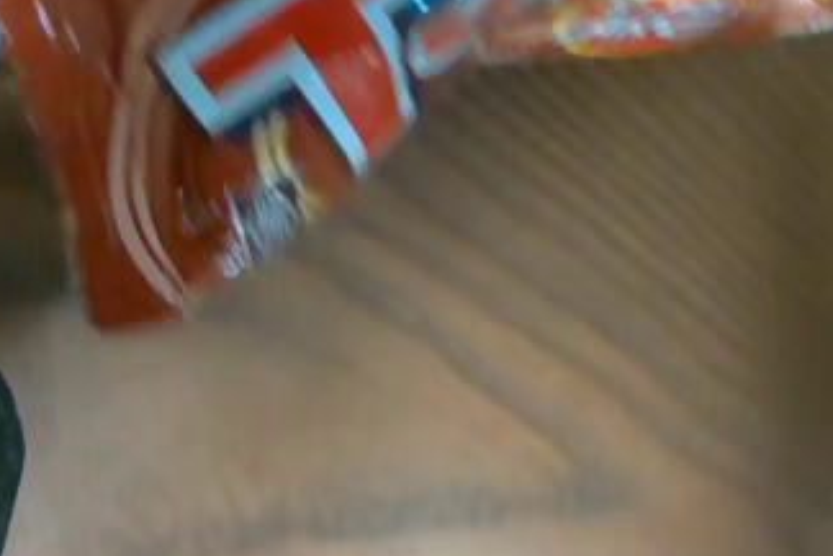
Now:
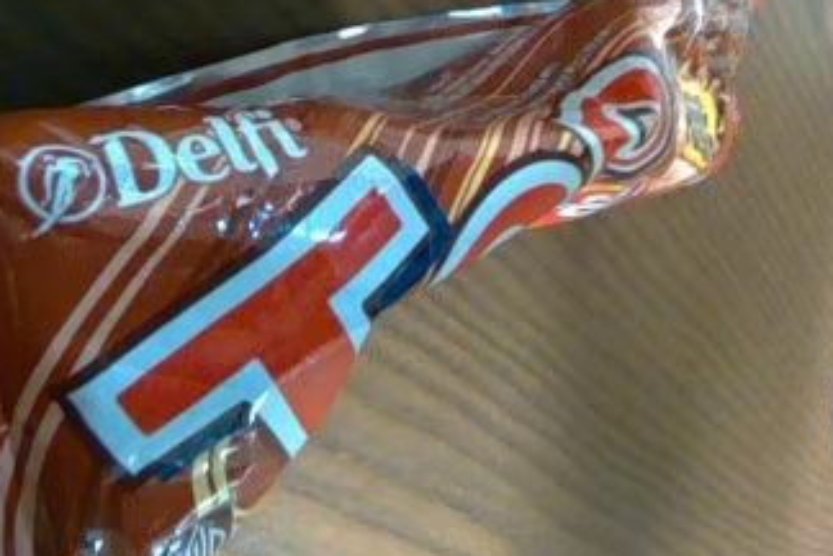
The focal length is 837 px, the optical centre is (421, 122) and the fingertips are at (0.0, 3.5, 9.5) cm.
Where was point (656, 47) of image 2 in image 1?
out of view
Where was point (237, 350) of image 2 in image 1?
[278, 32]
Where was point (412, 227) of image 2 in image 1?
out of view
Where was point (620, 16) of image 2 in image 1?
out of view
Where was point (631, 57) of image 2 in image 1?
out of view
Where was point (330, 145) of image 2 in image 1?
out of view
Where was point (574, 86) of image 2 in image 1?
out of view
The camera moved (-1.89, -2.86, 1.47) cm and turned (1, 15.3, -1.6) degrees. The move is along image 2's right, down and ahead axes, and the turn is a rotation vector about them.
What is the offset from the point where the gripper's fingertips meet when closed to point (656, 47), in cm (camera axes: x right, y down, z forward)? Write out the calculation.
Match in image 1: out of view, so can't triangulate
Depth ≈ 13.0 cm
Right of the camera = (x − centre x) × depth / focal length = (656 − 421) × 13.0 / 837 = 3.6 cm
Down from the camera = (y − centre y) × depth / focal length = (47 − 122) × 13.0 / 837 = -1.2 cm
From the fingertips = (right, down, depth) − fingertips = (3.6, -1.2, 13.0) − (0.0, 3.5, 9.5) = (3.6, -4.7, 3.5) cm
Would the fingertips close on that exact spot? no
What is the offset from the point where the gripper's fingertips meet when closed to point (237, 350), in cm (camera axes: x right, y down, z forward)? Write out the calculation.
Match in image 1: (278, 32)
Lens distortion: small
With the camera's turn undone = (278, 32) rotated by (-1, -15.3, 1.6) degrees = (34, 32)
Disparity in y = 32 − 350 = -318 px
Pixels from centre = 32 − 122 = -90 px
Depth = (focal length × move down − pixels from centre × move ahead) / disparity = (837 × (-2.86) − (-90) × 1.47) / (-318) = (-2393.82 − (-132.3)) / (-318) = -2261.52 / (-318) = 7.1 cm
Right of the camera = (x − centre x) × depth / focal length = (237 − 421) × 7.1 / 837 = -1.6 cm
Down from the camera = (y − centre y) × depth / focal length = (350 − 122) × 7.1 / 837 = 1.9 cm
From the fingertips = (right, down, depth) − fingertips = (-1.6, 1.9, 7.1) − (0.0, 3.5, 9.5) = (-1.6, -1.6, -2.4) cm
Would the fingertips close on that exact spot? no
